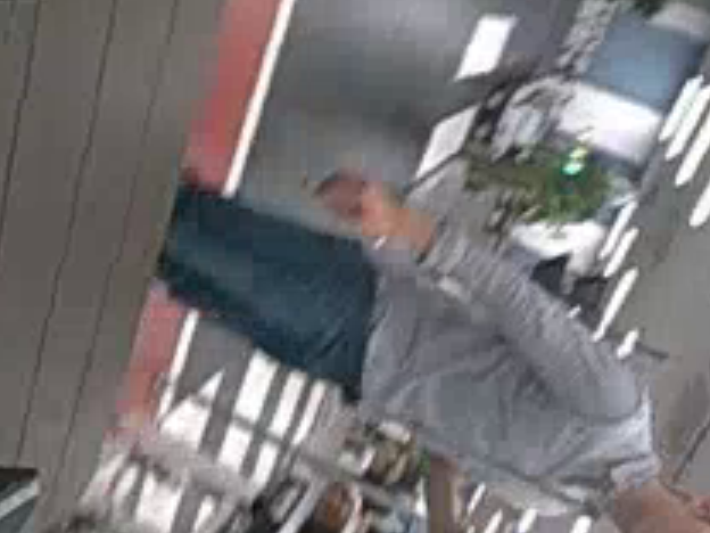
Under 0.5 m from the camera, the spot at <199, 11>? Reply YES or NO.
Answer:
NO
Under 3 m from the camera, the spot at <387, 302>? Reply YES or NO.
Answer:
YES
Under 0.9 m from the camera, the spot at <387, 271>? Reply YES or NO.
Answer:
NO
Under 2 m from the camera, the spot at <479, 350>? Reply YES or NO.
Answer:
YES
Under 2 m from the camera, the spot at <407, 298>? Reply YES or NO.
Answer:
YES
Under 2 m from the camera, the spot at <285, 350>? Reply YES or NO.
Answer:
YES
